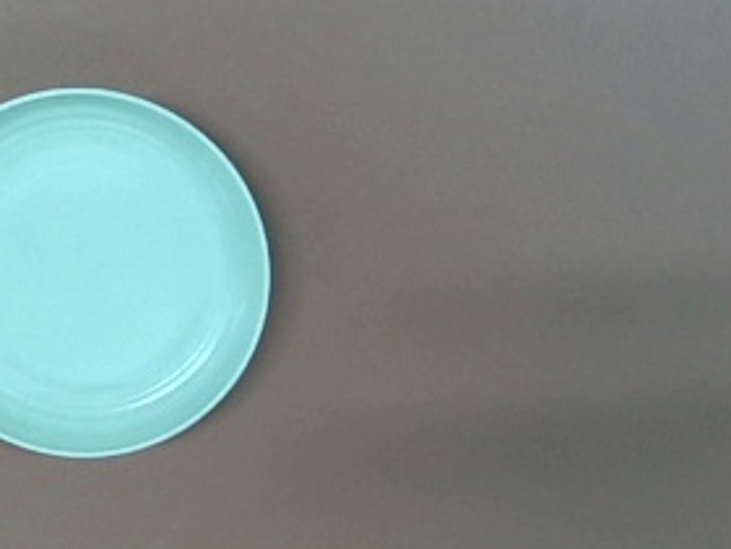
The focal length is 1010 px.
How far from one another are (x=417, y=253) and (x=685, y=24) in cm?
18.5

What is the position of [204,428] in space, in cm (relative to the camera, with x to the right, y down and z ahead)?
(-9.3, 8.8, 56.8)

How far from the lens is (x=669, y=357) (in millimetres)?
608

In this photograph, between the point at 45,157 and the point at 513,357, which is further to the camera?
the point at 513,357

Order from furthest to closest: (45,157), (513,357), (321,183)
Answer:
(513,357)
(321,183)
(45,157)

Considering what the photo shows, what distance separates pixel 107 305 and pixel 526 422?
0.817 ft

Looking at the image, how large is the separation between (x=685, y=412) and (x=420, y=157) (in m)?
0.22

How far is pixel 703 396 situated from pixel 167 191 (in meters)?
0.33

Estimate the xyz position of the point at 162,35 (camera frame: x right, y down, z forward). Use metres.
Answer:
(-0.107, -0.126, 0.522)

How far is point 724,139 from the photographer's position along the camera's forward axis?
1.926 ft

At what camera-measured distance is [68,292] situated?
53.4cm

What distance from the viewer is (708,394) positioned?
61.7cm

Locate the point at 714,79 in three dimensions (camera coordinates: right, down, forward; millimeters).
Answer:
(183, -104, 579)

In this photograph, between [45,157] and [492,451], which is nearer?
[45,157]

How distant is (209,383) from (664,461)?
272mm

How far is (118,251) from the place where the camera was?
535mm

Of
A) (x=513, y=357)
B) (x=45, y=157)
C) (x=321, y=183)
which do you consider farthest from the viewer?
(x=513, y=357)

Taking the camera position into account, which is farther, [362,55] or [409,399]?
[409,399]

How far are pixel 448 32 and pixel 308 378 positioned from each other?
20.3 cm

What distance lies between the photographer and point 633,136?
57.8 cm

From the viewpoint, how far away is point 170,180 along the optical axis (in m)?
0.53

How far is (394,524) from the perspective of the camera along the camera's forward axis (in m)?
0.60

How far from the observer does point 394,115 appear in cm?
55.2
